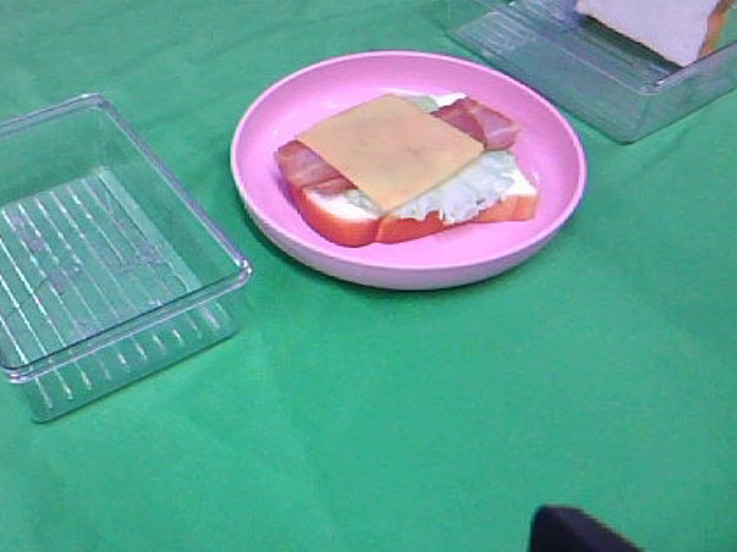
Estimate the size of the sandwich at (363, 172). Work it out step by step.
Real span ≈ 14.0 cm
Edge pixels: (285, 187), (510, 146)
Span in the image = √((510 - 285)² + (187 - 146)²) = 229 px
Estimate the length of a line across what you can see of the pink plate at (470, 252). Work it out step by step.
Real span ≈ 20.7 cm
Edge pixels: (233, 170), (584, 170)
Span in the image = 584 - 233 = 351 px
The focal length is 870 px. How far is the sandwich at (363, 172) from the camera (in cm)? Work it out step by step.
Distance from the camera = focal length × real span / span in the image = 870 × 14.0 / 229 = 53.2 cm
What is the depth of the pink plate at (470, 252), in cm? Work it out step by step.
Distance from the camera = focal length × real span / span in the image = 870 × 20.7 / 351 = 51.3 cm
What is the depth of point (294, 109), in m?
0.58
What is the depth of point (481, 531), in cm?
39.5
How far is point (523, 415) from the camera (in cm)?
43.5
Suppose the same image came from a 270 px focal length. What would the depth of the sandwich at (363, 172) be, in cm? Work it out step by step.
Distance from the camera = focal length × real span / span in the image = 270 × 14.0 / 229 = 16.5 cm
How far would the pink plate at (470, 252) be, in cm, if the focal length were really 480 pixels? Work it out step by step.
Distance from the camera = focal length × real span / span in the image = 480 × 20.7 / 351 = 28.3 cm
